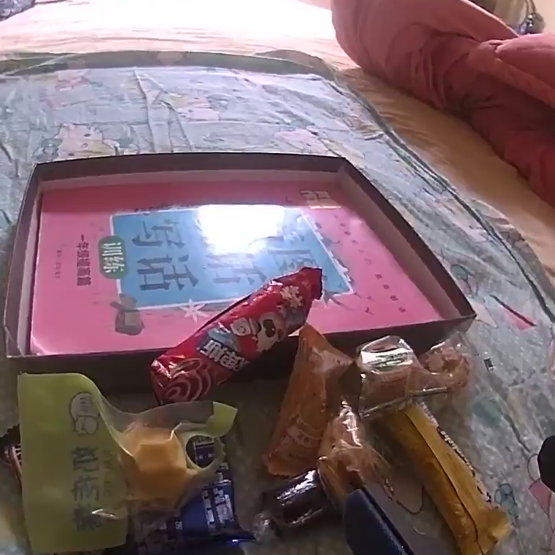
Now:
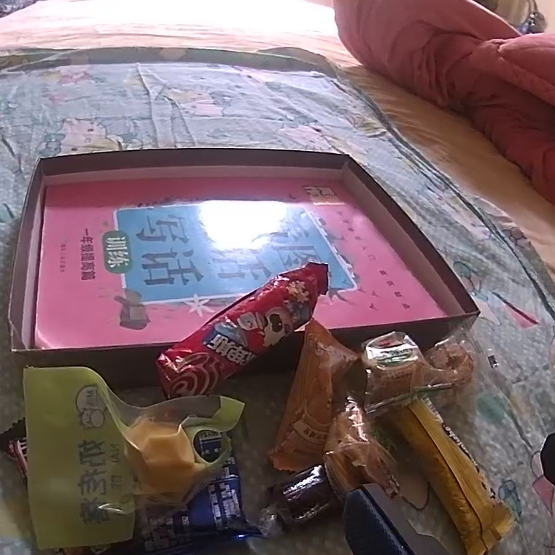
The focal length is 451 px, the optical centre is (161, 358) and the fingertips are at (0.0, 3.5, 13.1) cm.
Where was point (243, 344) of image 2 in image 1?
[236, 349]
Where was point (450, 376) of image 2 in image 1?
[445, 380]
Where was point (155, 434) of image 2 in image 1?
[148, 440]
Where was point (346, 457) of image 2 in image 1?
[339, 462]
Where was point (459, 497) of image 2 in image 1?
[455, 501]
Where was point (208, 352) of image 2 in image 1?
[201, 358]
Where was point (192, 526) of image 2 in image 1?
[186, 532]
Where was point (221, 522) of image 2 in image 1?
[214, 527]
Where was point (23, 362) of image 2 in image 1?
[18, 369]
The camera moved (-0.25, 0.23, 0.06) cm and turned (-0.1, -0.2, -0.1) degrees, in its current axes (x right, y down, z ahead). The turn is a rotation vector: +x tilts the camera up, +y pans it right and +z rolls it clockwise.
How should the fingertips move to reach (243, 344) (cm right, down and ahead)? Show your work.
Match in image 1: (236, 349)
Lens distortion: small
Without the rotation = (236, 349) rotated by (0.1, 0.2, 0.1) degrees = (238, 348)
Shift in x = 238 - 243 = -5 px, too small to triangulate
Estimated depth ≈ 20.5 cm
Right of the camera = (x - centre x) · depth / focal length = (243 - 161) · 20.5 / 451 = 3.7 cm
Down from the camera = (y - centre y) · depth / focal length = (344 - 358) · 20.5 / 451 = -0.6 cm
Offset = (right, down, depth) - fingertips = (3.7, -0.6, 20.5) - (0.0, 3.5, 13.1) = (3.7, -4.1, 7.4) cm
Between the fingers? no
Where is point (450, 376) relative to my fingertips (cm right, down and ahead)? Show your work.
Match in image 1: (445, 380)
Lens distortion: too large to triangulate
Estimated depth ≈ 22.5 cm
Right of the camera ≈ 16.9 cm
Down from the camera ≈ 1.1 cm
Offset = (right, down, depth) - fingertips = (16.9, 1.1, 22.5) - (0.0, 3.5, 13.1) = (16.9, -2.4, 9.4) cm
Between the fingers? no
